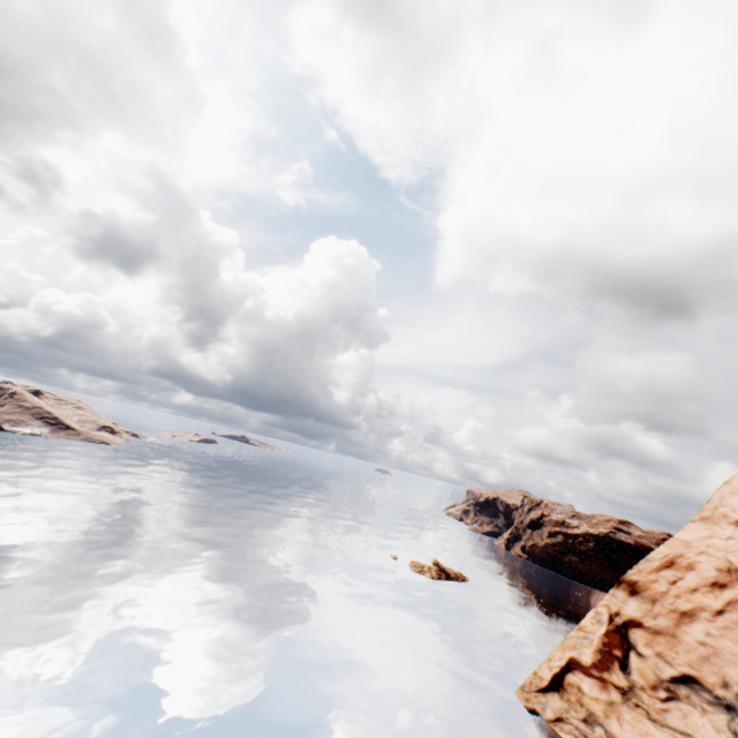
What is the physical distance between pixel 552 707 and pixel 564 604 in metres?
38.6

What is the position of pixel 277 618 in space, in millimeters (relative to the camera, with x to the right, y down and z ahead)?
(-8773, 23891, 35312)

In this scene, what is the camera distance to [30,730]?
1869 centimetres

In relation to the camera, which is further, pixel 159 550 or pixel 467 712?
pixel 159 550

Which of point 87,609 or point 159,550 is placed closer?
point 87,609

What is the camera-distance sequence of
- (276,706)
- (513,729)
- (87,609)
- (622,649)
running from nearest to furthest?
(276,706)
(513,729)
(87,609)
(622,649)

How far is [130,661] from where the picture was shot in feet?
82.4

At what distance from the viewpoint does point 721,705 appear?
27.9 meters

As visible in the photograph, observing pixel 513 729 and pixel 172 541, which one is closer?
pixel 513 729

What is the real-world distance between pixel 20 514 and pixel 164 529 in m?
16.0

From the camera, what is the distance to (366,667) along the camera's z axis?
31.0m

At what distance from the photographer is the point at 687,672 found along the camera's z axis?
30594 millimetres

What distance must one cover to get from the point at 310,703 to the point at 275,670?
158 inches

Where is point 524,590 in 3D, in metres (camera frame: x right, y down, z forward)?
(27.22, 38.95, 64.75)

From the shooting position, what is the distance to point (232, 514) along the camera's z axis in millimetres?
67812

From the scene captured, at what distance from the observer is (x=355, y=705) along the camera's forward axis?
1031 inches

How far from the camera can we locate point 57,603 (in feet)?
96.6

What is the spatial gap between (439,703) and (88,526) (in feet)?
147

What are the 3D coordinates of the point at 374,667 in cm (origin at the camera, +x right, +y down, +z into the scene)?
(44, 2527, 3128)

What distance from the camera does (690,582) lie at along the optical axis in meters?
34.1

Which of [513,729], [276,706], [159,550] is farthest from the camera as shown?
[159,550]

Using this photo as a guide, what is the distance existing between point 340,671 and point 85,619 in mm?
20141

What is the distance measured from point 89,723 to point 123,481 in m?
62.7
